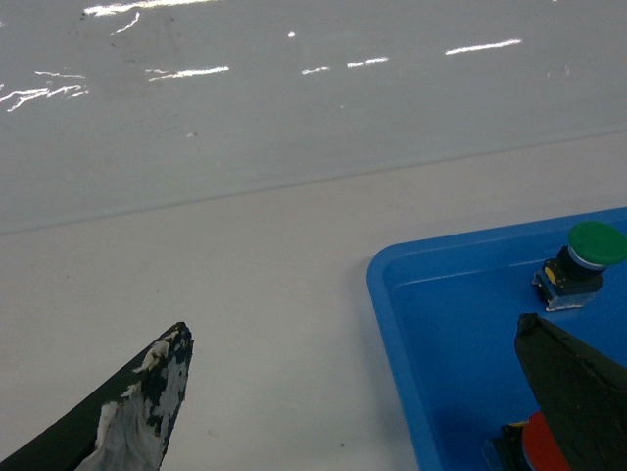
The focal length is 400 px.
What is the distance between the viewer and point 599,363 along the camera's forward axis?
80mm

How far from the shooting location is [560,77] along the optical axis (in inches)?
17.85

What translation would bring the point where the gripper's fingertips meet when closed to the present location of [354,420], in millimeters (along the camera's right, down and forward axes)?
(14, 103, 184)

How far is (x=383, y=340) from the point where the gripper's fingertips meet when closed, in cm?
19.9

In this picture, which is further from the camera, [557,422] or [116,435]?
[557,422]

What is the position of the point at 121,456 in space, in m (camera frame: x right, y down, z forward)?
(-0.036, 0.038, 0.071)

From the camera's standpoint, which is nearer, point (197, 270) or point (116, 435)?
point (116, 435)

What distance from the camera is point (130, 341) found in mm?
337

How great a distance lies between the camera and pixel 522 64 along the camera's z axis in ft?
1.44

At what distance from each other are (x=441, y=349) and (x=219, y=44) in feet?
1.13

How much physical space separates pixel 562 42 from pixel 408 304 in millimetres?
349

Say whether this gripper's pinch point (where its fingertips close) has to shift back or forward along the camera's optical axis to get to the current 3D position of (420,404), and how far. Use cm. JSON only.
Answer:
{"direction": "forward", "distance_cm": 15.8}

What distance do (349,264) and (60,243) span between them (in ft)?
1.00

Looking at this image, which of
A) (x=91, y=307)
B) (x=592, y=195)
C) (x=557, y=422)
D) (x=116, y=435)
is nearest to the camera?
(x=116, y=435)

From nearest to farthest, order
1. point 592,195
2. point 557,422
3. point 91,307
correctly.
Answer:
point 557,422, point 91,307, point 592,195

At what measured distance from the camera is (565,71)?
45.0 cm

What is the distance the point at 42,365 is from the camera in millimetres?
328

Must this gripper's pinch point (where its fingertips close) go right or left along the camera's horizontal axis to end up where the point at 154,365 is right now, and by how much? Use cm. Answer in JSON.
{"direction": "left", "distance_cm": 4.3}

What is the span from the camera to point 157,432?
83 millimetres

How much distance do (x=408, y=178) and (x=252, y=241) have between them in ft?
0.62

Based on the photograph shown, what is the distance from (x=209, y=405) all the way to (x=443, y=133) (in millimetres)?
377

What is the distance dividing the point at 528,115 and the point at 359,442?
1.363 feet

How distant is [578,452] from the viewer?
0.08m

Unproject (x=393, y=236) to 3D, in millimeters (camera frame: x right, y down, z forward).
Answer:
(70, -9, 392)

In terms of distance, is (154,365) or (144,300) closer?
(154,365)

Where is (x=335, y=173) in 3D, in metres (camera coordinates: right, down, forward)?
(0.016, -0.085, 0.462)

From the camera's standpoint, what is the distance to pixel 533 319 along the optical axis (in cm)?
9.7
